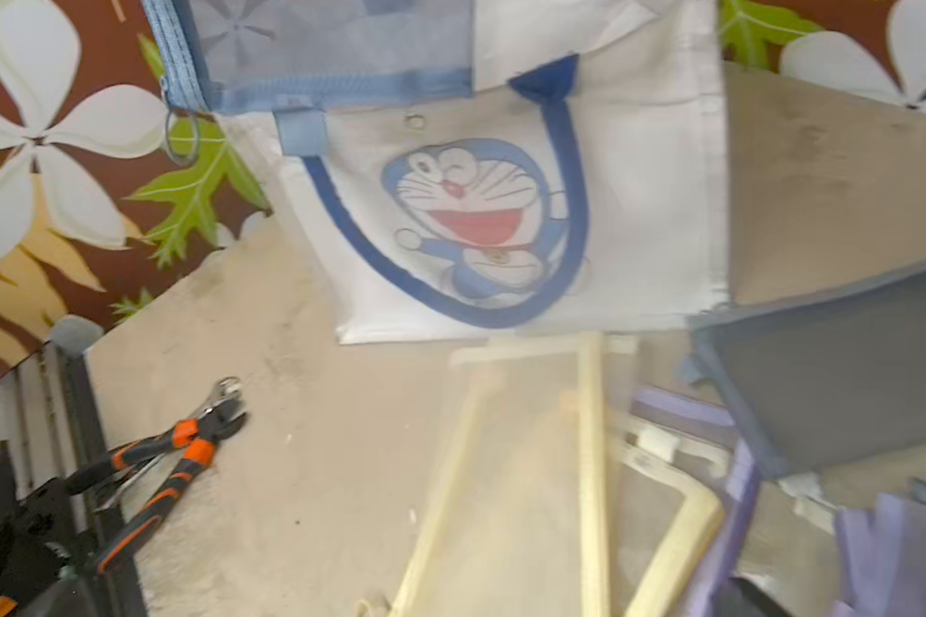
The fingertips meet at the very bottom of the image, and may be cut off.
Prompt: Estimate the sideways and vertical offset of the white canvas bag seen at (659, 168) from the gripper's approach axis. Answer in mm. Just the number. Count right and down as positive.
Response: (+154, +33)

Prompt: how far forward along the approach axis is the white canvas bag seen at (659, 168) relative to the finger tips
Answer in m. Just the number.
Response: 0.30

